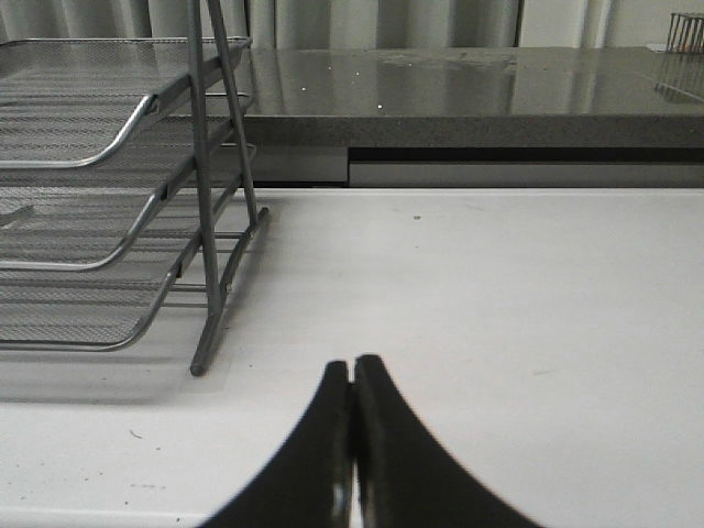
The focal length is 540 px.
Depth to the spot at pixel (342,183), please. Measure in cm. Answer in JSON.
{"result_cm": 69.8}
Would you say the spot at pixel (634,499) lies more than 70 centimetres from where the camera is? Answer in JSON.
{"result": false}
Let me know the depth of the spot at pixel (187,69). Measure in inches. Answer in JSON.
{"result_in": 15.0}
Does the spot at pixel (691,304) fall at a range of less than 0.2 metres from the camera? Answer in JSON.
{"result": false}
